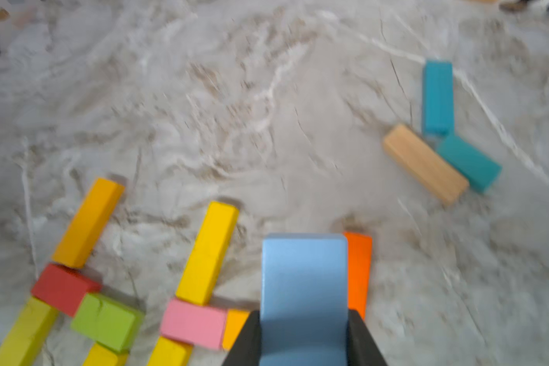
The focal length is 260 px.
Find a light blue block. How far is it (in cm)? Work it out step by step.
Position in the image: (438, 112)
Edge pixels: (422, 98), (453, 98)
Apparent size = 453 - 422 = 31 px
True size ≈ 3.3 cm
Distance = focal length · true size / apparent size = 260 · 3.3 / 31 = 27.7 cm
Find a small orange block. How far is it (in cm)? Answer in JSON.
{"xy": [360, 242], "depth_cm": 24.6}
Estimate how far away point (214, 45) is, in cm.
38.1
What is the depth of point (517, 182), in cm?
26.8
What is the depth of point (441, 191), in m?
0.26
